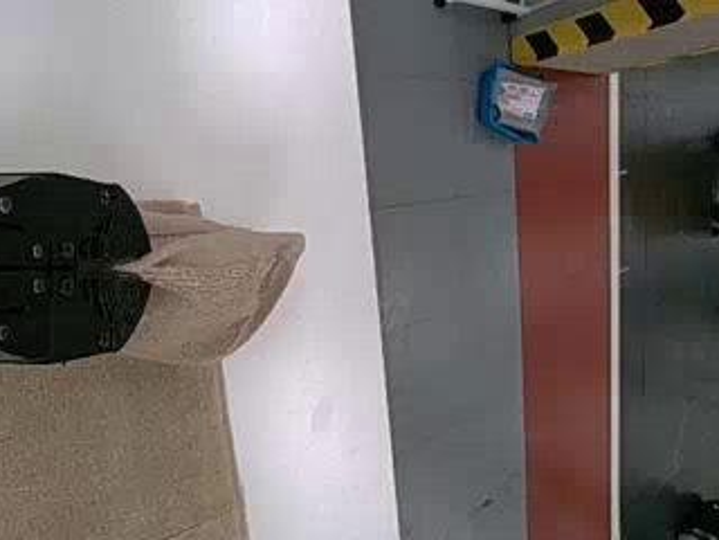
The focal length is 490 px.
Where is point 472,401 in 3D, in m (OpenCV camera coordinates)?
(0.428, 0.503, 1.909)

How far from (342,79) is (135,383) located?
27.2cm

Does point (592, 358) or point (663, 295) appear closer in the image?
point (592, 358)

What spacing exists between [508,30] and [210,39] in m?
1.889

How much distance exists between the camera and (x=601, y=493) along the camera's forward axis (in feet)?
8.977

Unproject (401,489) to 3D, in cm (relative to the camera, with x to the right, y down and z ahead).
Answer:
(13.7, 74.7, 167.6)

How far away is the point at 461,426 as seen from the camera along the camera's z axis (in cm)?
187.7

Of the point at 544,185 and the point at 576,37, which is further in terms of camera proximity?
the point at 544,185

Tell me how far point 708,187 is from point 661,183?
838 millimetres

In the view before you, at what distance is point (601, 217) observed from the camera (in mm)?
2518

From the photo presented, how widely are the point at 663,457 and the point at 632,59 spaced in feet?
8.444

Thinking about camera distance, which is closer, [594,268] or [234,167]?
[234,167]

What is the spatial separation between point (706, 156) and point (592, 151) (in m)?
1.647

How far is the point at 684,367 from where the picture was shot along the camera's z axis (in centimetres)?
346.8

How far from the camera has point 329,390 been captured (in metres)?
0.404

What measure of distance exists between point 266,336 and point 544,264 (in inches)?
79.58

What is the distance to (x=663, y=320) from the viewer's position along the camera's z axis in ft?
10.400

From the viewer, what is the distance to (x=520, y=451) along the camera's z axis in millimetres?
2161

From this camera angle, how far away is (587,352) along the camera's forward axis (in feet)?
8.261

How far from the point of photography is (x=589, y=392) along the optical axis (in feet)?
8.402

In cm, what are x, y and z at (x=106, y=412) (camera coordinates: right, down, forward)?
(-14.9, 8.4, 27.4)

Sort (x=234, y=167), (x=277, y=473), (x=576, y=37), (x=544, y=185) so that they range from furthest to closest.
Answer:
(x=544, y=185) > (x=576, y=37) > (x=277, y=473) > (x=234, y=167)

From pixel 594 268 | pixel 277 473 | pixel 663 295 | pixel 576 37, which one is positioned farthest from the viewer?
pixel 663 295
